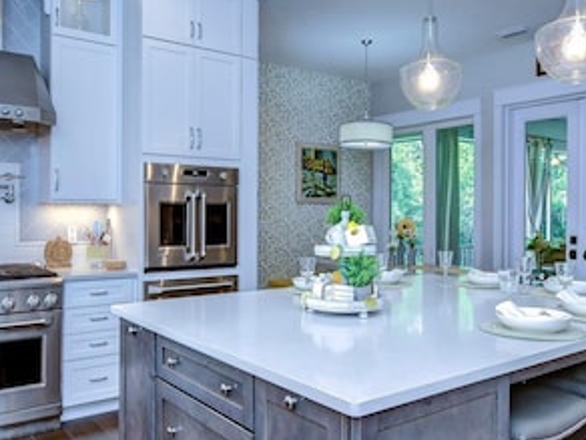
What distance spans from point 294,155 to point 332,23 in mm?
1902

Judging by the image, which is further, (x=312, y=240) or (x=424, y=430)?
(x=312, y=240)

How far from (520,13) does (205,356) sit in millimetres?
4138

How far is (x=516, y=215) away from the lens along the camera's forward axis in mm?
5682

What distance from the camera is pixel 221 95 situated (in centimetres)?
412

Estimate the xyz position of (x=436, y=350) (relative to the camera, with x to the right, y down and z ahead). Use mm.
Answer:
(414, 372, 1745)

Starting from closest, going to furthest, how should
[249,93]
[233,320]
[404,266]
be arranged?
[233,320] < [404,266] < [249,93]

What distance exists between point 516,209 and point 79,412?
13.6ft

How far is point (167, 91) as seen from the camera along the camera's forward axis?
153 inches

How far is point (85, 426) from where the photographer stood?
3.65 meters

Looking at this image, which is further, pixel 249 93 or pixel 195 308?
pixel 249 93

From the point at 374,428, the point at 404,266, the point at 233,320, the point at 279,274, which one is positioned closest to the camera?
the point at 374,428

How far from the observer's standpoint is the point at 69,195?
3900mm

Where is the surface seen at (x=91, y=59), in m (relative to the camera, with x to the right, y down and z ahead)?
(-1.34, -1.07, 3.95)

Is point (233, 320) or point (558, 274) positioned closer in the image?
point (233, 320)

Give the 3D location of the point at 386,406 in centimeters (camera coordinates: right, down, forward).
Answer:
(21, 41, 135)

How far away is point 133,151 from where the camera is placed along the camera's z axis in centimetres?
389

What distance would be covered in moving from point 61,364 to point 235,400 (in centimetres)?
224

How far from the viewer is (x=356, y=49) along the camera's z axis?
5924 millimetres

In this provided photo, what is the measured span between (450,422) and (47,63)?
3405 mm

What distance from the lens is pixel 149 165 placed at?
3852 mm

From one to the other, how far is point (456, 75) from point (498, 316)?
164 cm

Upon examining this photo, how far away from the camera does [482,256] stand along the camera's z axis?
602cm
